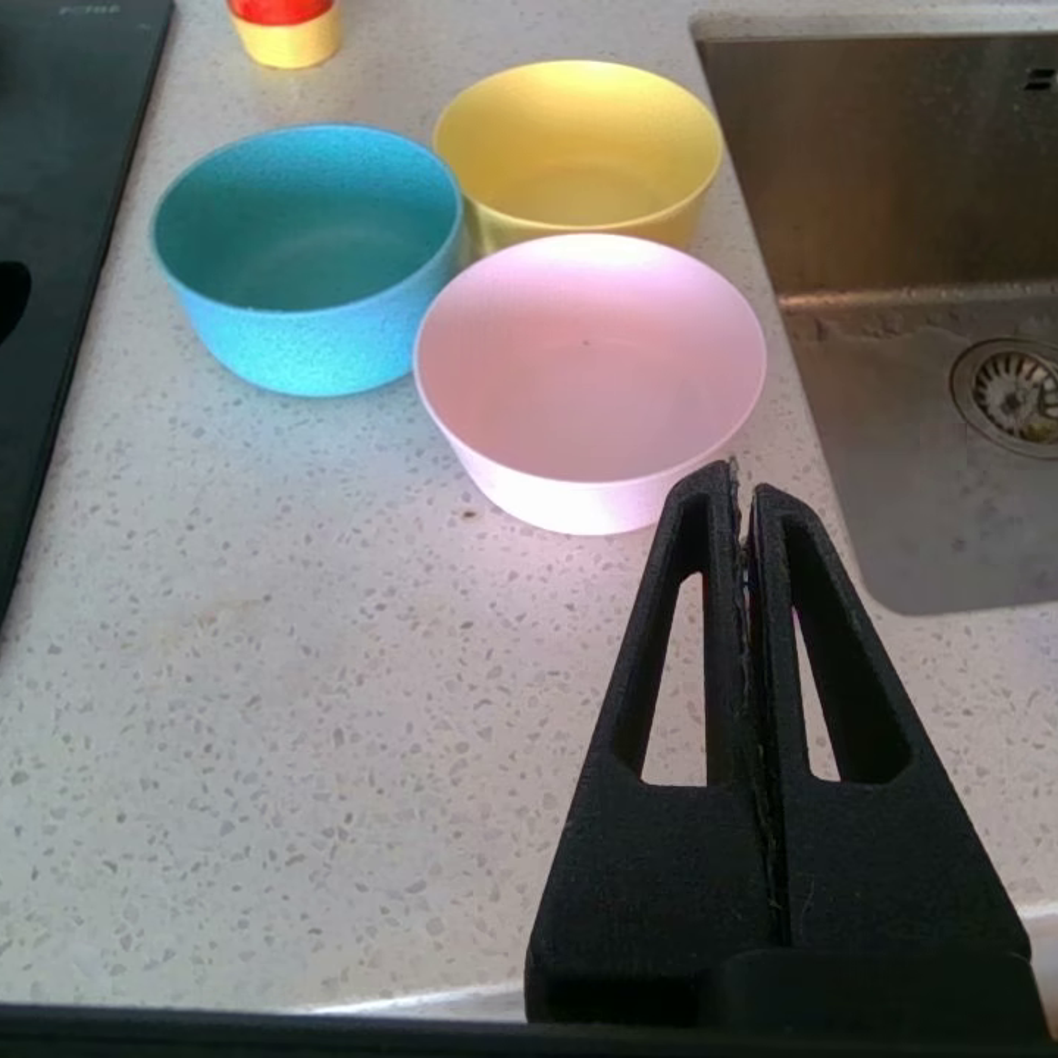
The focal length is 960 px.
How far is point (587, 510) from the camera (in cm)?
31.3
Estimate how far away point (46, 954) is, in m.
0.26
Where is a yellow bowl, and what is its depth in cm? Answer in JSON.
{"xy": [575, 141], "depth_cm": 44.9}
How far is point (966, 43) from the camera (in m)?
0.60
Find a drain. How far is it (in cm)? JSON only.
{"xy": [1026, 387], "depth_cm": 72.0}
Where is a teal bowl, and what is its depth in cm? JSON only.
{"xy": [307, 222], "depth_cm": 40.7}
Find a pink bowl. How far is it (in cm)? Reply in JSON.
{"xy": [588, 343], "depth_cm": 37.6}
